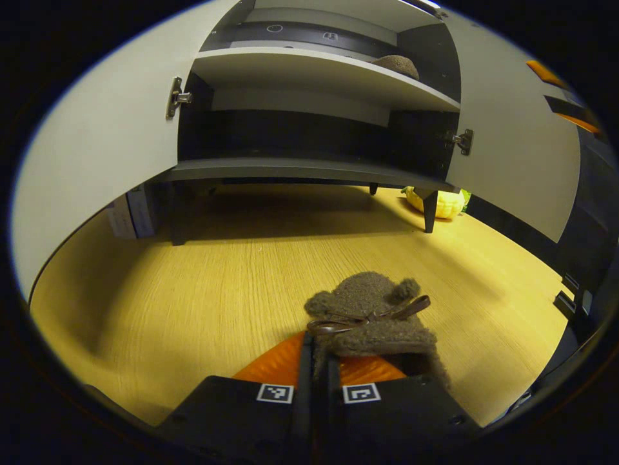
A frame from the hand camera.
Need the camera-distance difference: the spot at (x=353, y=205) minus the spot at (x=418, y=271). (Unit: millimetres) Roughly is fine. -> 217
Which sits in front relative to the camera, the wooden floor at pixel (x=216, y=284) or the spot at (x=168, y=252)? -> wooden floor at pixel (x=216, y=284)
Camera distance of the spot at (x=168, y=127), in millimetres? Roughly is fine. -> 170
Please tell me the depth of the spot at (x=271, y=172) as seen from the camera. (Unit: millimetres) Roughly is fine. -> 258
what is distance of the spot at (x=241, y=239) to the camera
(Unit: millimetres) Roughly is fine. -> 318
